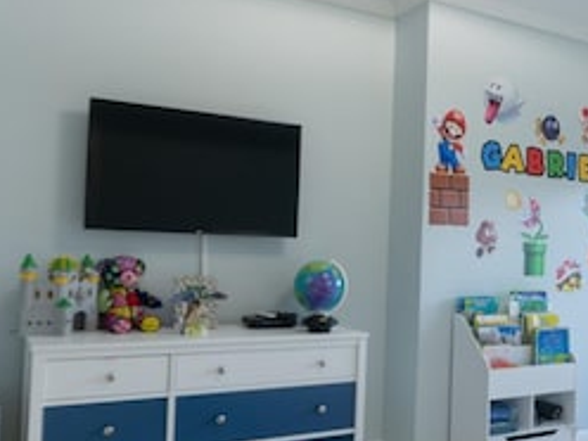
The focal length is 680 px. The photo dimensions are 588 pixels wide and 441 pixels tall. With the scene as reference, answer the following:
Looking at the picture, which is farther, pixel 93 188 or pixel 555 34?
pixel 555 34

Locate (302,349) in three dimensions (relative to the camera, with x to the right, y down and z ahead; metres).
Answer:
(0.05, 0.55, 2.90)

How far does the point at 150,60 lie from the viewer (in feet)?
10.5

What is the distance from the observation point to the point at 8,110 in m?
2.99

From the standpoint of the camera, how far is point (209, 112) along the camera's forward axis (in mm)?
3269

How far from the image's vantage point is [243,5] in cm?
336

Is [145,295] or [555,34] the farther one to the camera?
[555,34]

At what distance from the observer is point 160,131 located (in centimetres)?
309

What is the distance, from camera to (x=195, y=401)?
8.94 ft

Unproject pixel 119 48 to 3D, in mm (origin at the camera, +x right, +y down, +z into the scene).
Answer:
(-733, -752, 3151)

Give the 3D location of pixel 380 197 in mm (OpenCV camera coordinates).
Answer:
(481, -121, 3625)

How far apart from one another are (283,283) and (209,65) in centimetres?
109

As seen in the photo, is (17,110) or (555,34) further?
(555,34)

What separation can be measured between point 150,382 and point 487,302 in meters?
1.71

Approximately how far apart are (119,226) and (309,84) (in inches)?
46.4

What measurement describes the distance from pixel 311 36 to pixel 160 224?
1.24 metres

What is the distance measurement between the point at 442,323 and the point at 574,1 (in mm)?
1827

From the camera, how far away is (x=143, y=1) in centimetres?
318

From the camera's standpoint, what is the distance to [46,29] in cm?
304

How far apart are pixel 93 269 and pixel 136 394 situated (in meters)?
0.62

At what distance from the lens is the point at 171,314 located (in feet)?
10.4
